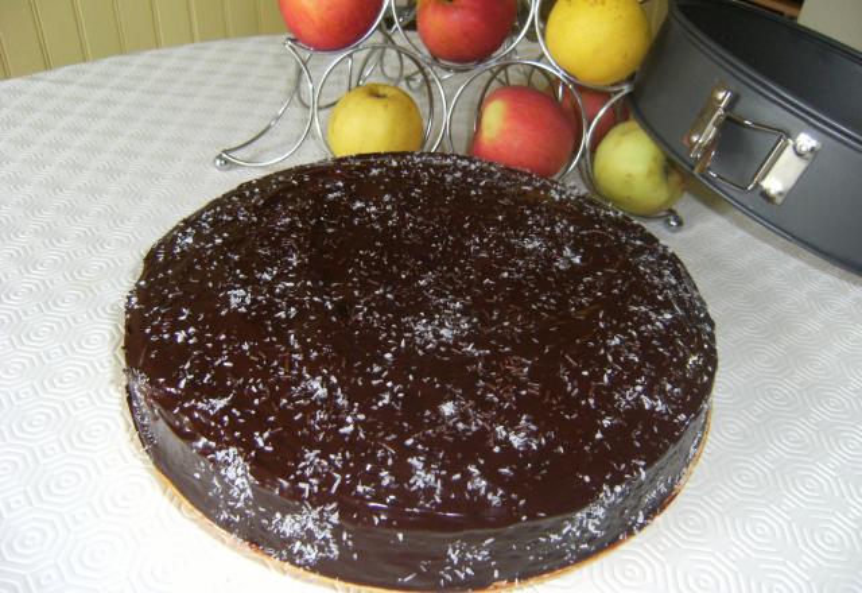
### Is the breadth of the yellow apple near (375, 121) smaller than 10 centimeters?
yes

### Is it the metal clasp on pan near (768, 169) or the red apple near (524, 131) that's closer to the camera?
the metal clasp on pan

### How far apart, point to point, are the red apple near (524, 131) and the metal clasp on pan near (768, 169)? I need it in cm.
around 17.3 centimeters

### Length of the metal clasp on pan near (768, 169)? I need it in cm.
around 6.8 centimeters

### Can you estimate how wide the red apple near (524, 131) actually is? I need it in cm.
around 6.7 centimeters

### Give me the width of the chocolate cake near (416, 372), please. I need it in cm.
around 22.3 centimeters

### Estimate how far from the lens the yellow apple near (375, 121) is. I need it in cm.
around 77.4 centimeters

